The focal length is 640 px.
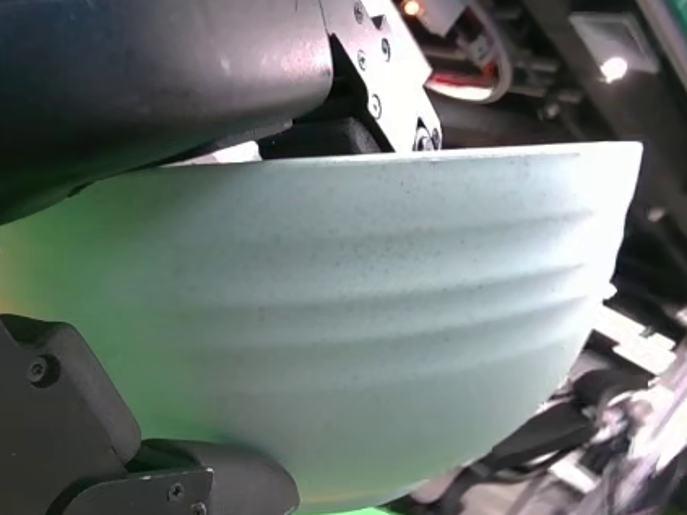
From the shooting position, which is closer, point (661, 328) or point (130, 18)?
point (130, 18)

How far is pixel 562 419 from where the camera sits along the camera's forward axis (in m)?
1.924

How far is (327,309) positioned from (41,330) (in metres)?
0.051

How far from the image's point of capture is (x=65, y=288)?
130 millimetres

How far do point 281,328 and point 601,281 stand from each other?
0.278 ft

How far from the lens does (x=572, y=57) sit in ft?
15.372

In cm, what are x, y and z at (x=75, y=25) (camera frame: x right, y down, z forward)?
(-3.0, -2.6, 7.2)

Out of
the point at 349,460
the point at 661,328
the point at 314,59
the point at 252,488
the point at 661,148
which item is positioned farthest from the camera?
the point at 661,328

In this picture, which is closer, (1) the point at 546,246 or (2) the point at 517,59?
(1) the point at 546,246

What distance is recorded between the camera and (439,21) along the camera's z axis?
16.613 feet

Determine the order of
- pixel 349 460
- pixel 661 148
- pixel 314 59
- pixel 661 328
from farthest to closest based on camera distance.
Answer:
pixel 661 328 → pixel 661 148 → pixel 349 460 → pixel 314 59

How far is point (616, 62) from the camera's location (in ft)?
14.005

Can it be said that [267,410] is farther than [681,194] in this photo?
No

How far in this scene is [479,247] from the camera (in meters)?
0.126

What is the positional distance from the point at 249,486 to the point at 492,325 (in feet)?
0.202

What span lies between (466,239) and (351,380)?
0.039 metres

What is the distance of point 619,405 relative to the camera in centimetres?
210.0

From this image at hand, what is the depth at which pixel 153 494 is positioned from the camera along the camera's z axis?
0.106 meters

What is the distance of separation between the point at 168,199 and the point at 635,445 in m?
2.650

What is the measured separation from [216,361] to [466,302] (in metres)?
0.053

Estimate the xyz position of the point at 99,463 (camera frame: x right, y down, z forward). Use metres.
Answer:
(-0.038, 0.033, 0.099)

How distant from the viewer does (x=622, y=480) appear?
2.409 metres

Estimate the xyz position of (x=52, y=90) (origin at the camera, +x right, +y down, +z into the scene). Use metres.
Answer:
(-0.032, -0.019, 0.071)
